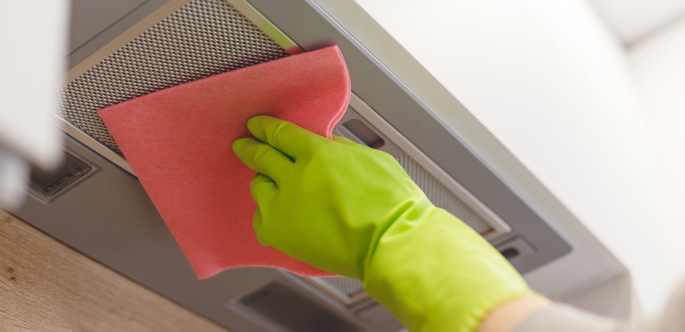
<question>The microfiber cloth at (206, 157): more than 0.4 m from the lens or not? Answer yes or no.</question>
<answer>yes</answer>
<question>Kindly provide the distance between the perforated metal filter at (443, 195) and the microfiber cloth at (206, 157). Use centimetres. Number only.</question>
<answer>28.9</answer>
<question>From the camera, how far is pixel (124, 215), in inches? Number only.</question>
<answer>39.9</answer>
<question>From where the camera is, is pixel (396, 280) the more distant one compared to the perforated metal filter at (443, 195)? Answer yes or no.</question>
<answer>no</answer>
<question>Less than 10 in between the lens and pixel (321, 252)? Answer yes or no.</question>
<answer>no</answer>
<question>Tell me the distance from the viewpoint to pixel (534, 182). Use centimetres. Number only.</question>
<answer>112.1</answer>
